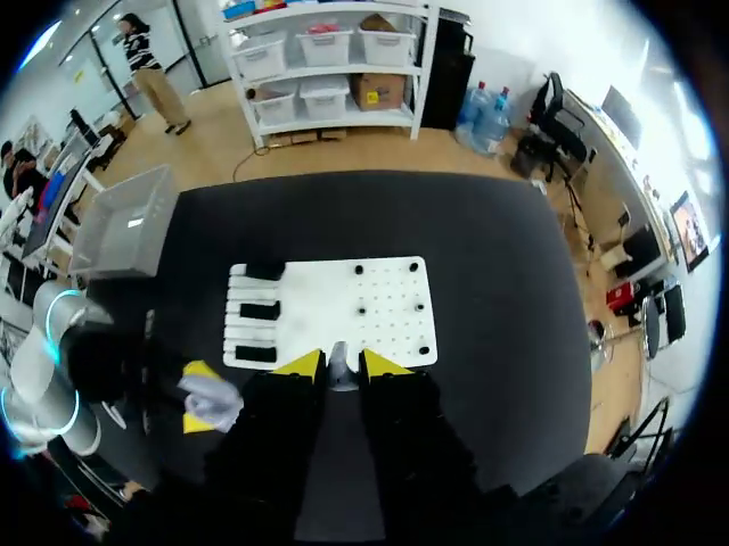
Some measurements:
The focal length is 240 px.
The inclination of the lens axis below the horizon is 69°.
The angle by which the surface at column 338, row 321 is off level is 1°.
